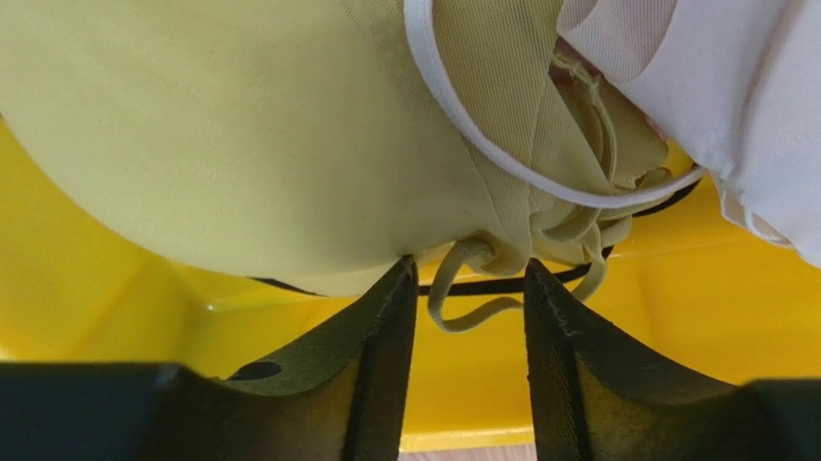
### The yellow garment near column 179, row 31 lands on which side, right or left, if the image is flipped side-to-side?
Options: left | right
right

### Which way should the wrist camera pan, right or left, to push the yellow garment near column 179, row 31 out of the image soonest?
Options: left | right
right

